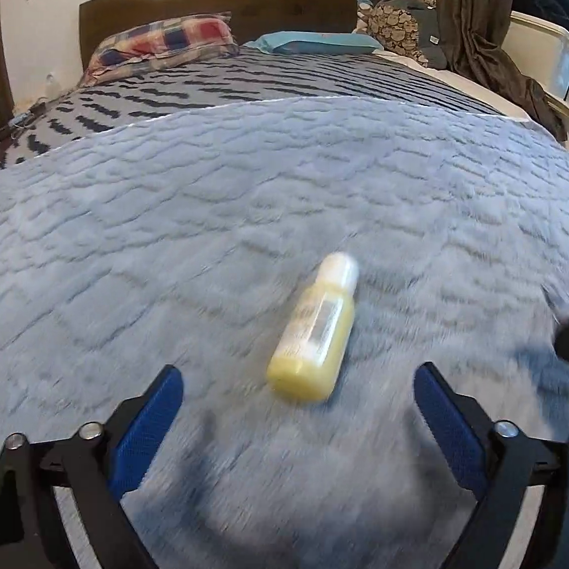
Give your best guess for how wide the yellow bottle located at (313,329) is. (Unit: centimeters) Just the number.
2.9
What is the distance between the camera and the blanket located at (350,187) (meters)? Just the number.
0.259
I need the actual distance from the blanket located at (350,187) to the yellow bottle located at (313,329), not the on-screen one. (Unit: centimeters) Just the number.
16.7
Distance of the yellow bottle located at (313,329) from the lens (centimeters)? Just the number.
13.5
